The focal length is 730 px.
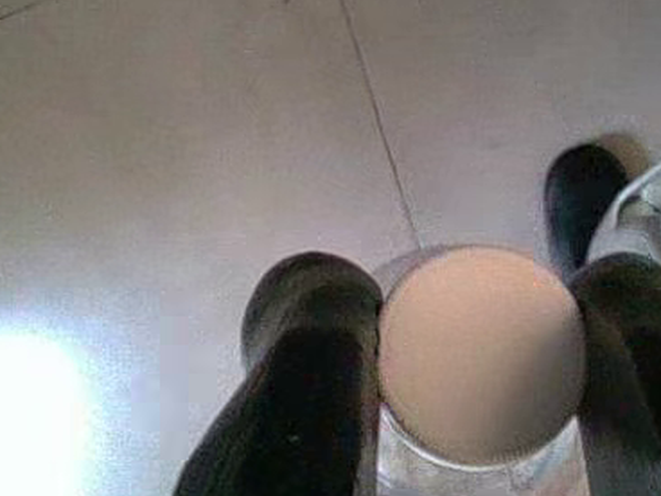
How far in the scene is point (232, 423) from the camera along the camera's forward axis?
2.66 inches

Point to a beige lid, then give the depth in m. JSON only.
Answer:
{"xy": [484, 353], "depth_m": 0.089}

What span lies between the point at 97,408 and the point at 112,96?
0.302 meters

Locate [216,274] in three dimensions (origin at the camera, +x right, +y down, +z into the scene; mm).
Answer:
(-102, 24, 690)

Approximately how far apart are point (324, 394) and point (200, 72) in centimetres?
62.5

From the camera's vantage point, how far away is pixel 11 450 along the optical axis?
0.789 meters

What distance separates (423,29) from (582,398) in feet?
1.830

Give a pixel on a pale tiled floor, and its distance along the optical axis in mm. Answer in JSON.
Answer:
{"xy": [115, 96], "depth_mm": 685}

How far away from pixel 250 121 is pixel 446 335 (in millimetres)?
587

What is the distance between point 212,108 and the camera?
664mm

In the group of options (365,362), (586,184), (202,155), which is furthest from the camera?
(202,155)

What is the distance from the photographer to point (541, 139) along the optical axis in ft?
1.967

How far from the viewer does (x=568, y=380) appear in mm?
87

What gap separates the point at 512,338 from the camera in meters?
0.089

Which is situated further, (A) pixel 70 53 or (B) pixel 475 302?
(A) pixel 70 53

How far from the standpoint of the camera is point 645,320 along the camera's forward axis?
7.7 centimetres

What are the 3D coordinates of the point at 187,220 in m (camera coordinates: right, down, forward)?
(-0.127, -0.025, 0.688)

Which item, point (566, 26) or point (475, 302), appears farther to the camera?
point (566, 26)

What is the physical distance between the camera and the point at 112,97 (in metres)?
0.686
